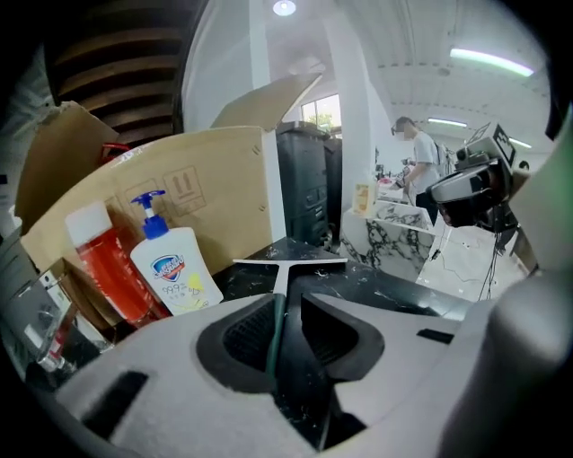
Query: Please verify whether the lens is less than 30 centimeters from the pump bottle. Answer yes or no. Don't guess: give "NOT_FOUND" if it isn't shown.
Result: Yes
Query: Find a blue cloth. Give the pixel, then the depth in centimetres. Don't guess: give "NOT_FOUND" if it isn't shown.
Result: NOT_FOUND
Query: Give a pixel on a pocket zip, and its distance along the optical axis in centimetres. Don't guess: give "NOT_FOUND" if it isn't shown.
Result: NOT_FOUND
